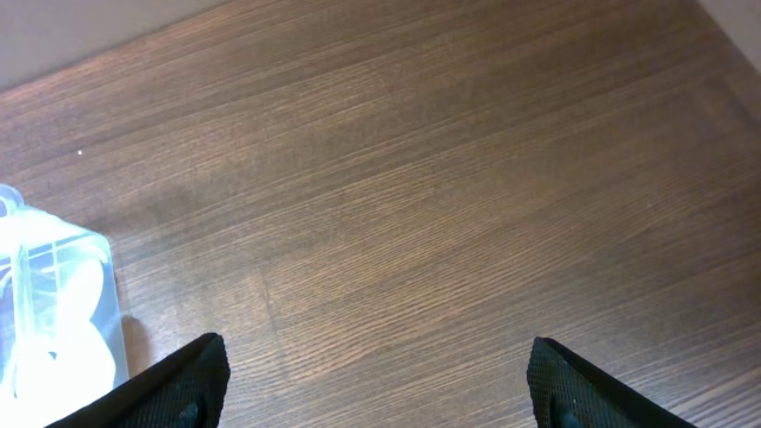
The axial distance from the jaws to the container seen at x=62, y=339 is 0.17 m.
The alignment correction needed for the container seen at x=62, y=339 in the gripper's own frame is 0.26 m left and 0.15 m down.
